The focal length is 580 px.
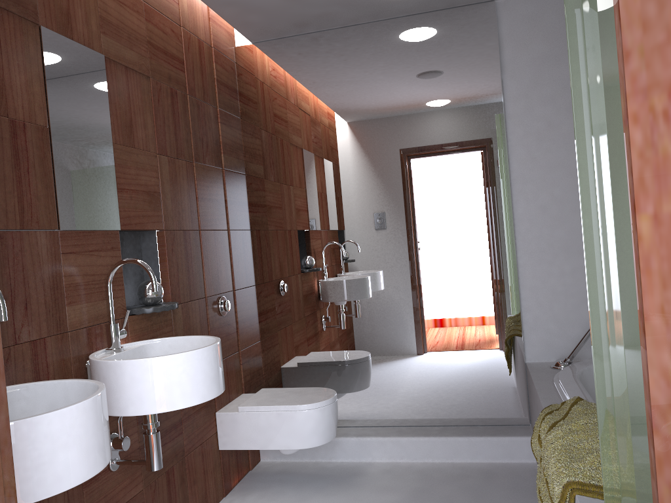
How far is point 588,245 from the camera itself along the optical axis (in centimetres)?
125

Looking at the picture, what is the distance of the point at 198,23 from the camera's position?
2890 millimetres

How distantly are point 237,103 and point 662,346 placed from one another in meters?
3.13

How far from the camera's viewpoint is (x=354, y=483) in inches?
109

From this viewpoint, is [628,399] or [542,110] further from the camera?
[542,110]

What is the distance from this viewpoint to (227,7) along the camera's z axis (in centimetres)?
278

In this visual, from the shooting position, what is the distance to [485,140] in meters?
3.00

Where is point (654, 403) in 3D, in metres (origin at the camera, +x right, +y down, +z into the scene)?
(0.22, 0.10, 0.40)

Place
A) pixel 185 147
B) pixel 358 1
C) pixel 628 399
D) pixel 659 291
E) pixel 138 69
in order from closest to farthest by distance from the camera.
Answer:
pixel 659 291
pixel 628 399
pixel 138 69
pixel 185 147
pixel 358 1

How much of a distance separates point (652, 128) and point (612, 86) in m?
0.75

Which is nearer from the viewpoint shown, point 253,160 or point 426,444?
point 426,444

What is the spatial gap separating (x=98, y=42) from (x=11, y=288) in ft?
3.21

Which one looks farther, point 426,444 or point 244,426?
point 426,444

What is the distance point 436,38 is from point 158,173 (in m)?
1.62

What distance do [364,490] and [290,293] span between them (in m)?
1.12

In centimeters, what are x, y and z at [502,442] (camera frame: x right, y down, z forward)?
(83, 95, 288)

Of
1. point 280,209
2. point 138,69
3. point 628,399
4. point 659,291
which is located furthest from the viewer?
point 280,209

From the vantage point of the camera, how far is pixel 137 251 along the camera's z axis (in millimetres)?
2418

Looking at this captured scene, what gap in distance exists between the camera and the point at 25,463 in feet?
3.72

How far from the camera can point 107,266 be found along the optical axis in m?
2.03

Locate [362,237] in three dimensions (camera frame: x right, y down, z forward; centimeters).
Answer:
(15, -8, 317)

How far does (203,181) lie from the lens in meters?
2.80

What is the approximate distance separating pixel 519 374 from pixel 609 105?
2.18 meters
